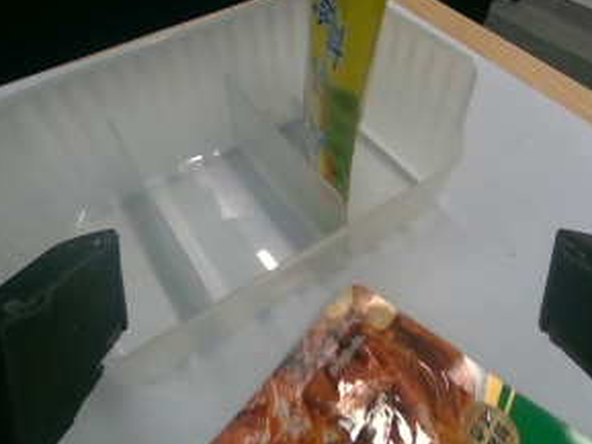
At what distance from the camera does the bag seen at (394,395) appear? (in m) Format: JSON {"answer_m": 0.205}
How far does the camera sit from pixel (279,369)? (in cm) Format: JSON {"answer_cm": 22.1}
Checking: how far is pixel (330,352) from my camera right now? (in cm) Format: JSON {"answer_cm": 22.3}
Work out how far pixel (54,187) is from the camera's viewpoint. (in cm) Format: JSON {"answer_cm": 26.2}
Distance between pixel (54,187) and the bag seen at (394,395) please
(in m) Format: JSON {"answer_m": 0.222}
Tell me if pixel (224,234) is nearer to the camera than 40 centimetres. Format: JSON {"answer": true}
